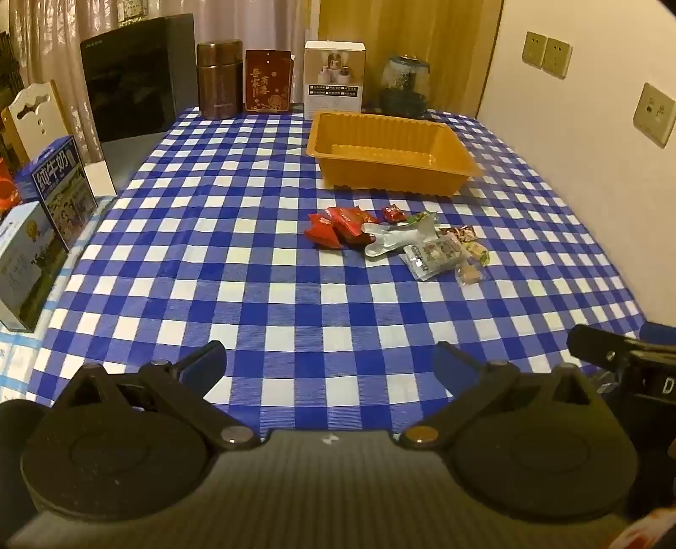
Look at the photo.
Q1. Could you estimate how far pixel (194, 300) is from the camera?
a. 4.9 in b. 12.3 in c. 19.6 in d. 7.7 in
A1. b. 12.3 in

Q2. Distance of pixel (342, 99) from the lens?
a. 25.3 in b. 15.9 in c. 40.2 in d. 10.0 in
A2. a. 25.3 in

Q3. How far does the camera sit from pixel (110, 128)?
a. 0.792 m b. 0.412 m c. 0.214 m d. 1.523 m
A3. a. 0.792 m

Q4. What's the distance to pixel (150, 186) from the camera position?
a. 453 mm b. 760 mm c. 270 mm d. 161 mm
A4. a. 453 mm

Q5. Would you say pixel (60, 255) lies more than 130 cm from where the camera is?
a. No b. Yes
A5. a. No

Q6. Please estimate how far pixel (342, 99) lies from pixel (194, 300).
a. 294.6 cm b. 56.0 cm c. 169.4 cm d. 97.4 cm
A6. b. 56.0 cm

